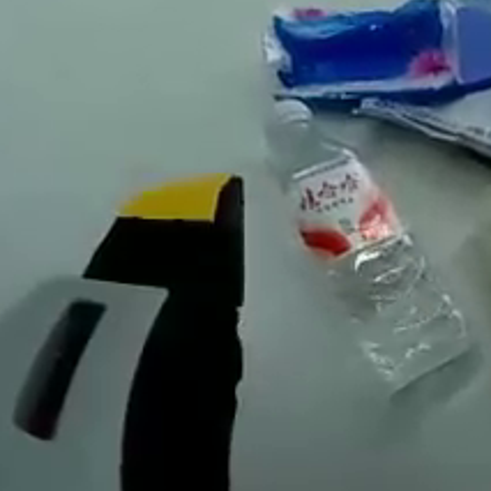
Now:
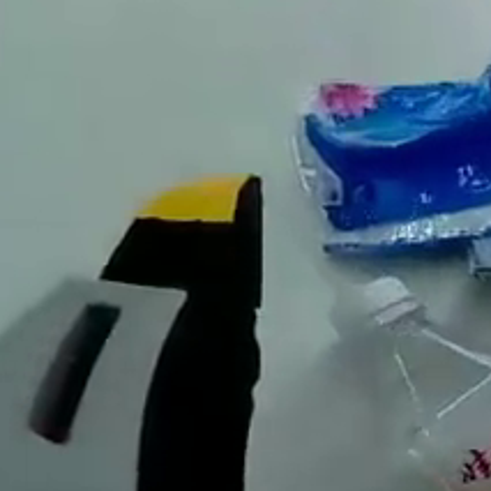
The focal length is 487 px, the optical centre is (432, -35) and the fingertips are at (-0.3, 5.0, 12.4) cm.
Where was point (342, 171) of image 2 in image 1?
[293, 52]
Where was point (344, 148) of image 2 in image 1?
[297, 38]
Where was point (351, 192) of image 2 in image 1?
[298, 67]
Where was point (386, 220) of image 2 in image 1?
[317, 83]
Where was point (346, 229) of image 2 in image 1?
[291, 87]
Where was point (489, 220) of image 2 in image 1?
[382, 87]
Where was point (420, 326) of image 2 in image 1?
[306, 126]
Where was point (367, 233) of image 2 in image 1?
[304, 90]
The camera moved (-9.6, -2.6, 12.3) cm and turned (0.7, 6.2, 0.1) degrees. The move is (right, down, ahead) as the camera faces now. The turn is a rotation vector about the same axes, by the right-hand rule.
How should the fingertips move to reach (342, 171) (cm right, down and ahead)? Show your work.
In image 1: (293, 52)
Lens distortion: too large to triangulate
Estimated depth ≈ 20.8 cm
Right of the camera ≈ -4.2 cm
Down from the camera ≈ 9.5 cm
From the fingertips = (right, down, depth) - fingertips = (-4.2, 9.5, 20.8) - (-0.3, 5.0, 12.4) = (-3.9, 4.5, 8.4) cm
Between the fingers? no
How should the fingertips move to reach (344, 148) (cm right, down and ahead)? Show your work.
In image 1: (297, 38)
Lens distortion: significant, but it mostly cancels in the depth
Without the rotation = (297, 38) rotated by (-0.7, -6.2, -0.1) degrees = (238, 47)
Parallax in x = 238 - 344 = -106 px
Pixels from centre = 238 - 432 = -194 px
Depth = (focal length · move right - pixels from centre · move ahead) / parallax = (487 · (-9.6) - (-194) · 12.3) / (-106) = (-4675.2 - (-2386.2)) / (-106) = -2289 / (-106) = 21.6 cm
Right of the camera ≈ -4.2 cm
Down from the camera ≈ 8.7 cm
From the fingertips = (right, down, depth) - fingertips = (-4.2, 8.7, 21.6) - (-0.3, 5.0, 12.4) = (-3.9, 3.7, 9.2) cm
Between the fingers? no
